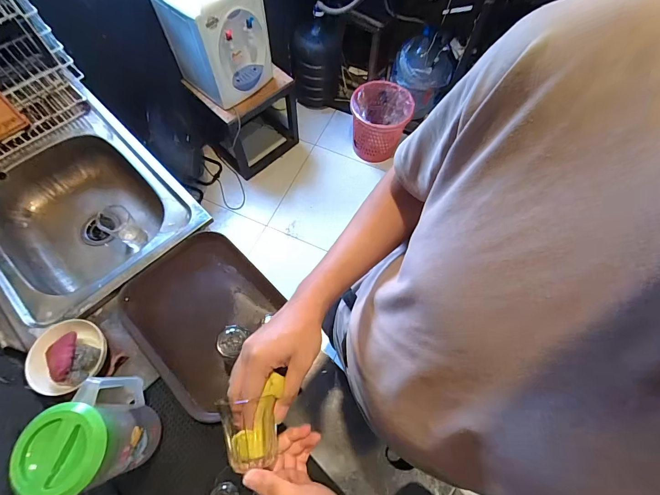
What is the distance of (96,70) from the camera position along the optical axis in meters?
1.272

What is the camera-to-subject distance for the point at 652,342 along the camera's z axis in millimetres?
169

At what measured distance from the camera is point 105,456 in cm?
49.7

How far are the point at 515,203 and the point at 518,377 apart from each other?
4.68 inches

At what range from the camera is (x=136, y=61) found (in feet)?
4.275

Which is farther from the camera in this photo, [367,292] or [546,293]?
[367,292]

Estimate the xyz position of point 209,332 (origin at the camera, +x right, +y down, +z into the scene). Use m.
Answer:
(-0.293, 0.207, 0.804)

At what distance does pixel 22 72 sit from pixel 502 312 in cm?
145.5

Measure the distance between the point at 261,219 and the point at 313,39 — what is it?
915 mm

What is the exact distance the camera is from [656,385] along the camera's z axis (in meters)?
0.171

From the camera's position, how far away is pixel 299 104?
6.228ft

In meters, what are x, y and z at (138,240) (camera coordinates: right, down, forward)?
(-0.542, -0.020, 0.938)

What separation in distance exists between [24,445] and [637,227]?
2.325ft

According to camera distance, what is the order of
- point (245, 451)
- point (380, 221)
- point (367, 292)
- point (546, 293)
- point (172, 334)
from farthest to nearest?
point (172, 334), point (367, 292), point (380, 221), point (245, 451), point (546, 293)

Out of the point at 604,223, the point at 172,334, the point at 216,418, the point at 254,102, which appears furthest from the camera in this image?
the point at 254,102

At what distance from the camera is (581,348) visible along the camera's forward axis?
19.5 cm

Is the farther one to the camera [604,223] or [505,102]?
[505,102]

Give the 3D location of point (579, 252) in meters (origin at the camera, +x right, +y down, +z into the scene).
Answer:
(0.144, 0.003, 0.191)

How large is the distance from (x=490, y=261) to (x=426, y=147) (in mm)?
157

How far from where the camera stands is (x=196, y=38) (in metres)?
1.170

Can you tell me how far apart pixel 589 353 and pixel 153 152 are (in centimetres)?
162.7

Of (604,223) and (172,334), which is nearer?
(604,223)

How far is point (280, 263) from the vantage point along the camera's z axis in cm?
155.8
